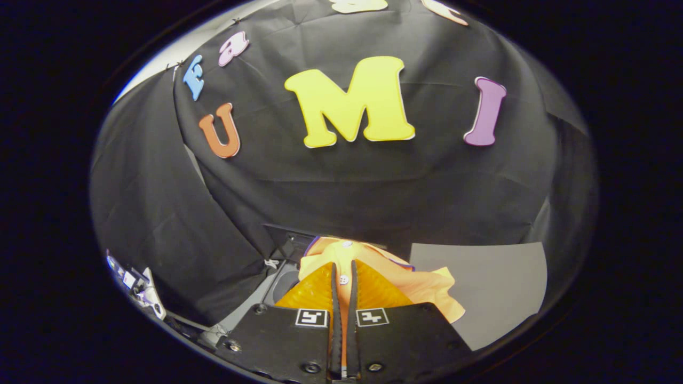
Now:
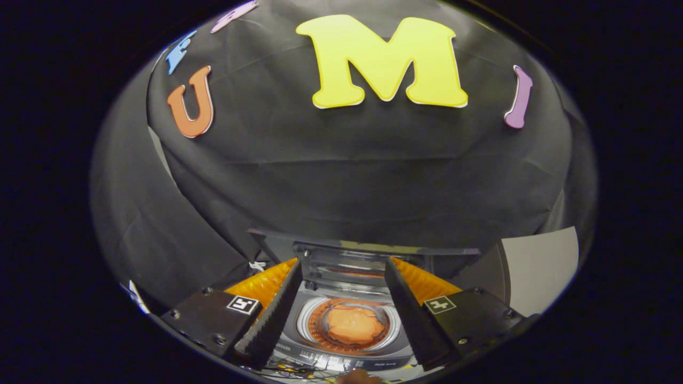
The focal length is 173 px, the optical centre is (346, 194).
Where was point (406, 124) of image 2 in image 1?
[369, 156]
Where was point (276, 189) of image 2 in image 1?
[288, 199]
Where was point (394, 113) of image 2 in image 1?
[359, 148]
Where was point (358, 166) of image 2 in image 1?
[341, 185]
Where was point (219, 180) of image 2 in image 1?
[245, 190]
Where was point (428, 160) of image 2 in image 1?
[391, 180]
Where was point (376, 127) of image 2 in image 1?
[348, 159]
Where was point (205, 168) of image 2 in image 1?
[233, 181]
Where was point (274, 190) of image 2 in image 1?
[287, 200]
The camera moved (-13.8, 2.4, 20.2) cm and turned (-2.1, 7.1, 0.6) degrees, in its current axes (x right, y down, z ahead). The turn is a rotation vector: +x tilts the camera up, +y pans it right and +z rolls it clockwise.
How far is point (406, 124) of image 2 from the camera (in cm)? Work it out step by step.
Match in image 1: (369, 156)
Lens distortion: too large to triangulate
Estimated depth ≈ 36.2 cm
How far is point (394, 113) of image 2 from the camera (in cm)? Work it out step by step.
Match in image 1: (359, 148)
Lens distortion: too large to triangulate
Estimated depth ≈ 34.5 cm
